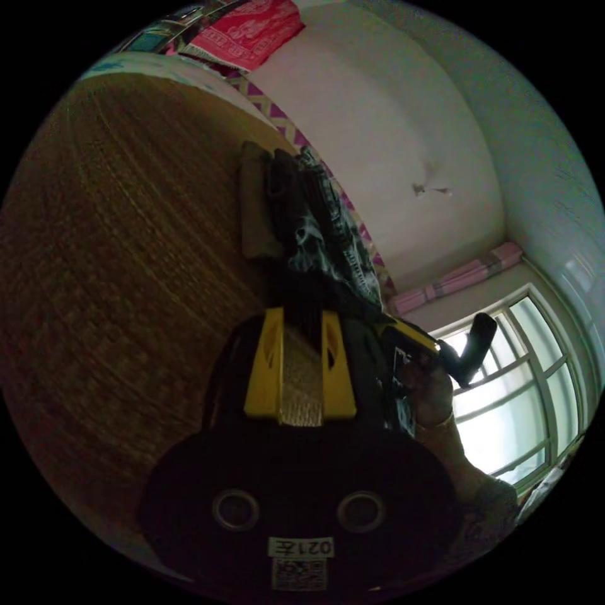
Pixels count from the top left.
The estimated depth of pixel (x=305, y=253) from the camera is 29.3 centimetres.
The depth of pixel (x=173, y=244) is 16.0 centimetres.
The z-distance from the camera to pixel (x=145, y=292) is 12.2 centimetres.
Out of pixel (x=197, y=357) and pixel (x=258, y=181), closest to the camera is pixel (x=197, y=357).
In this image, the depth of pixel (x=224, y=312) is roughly 19.4 centimetres.
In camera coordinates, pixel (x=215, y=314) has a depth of 18.2 centimetres.
